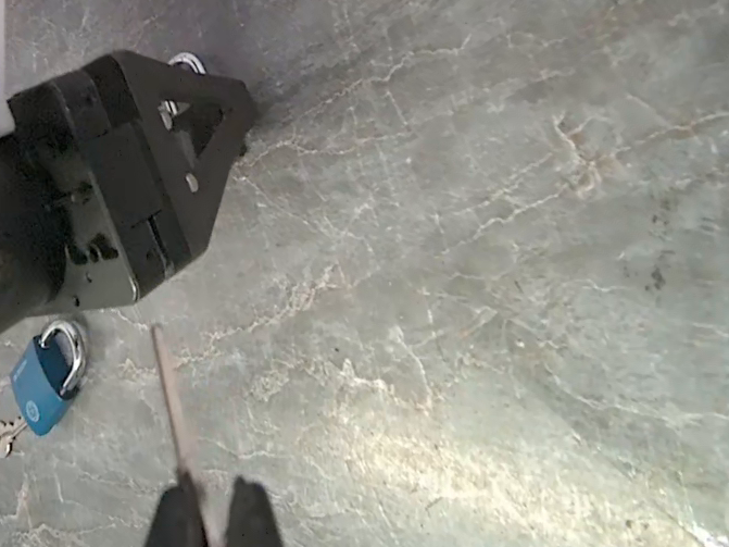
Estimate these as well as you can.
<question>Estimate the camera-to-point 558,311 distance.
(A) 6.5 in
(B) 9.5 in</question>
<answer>(B) 9.5 in</answer>
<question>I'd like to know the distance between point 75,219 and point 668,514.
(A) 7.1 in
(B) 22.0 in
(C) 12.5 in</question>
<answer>(A) 7.1 in</answer>
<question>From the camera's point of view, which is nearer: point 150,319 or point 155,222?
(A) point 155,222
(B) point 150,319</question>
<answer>(A) point 155,222</answer>
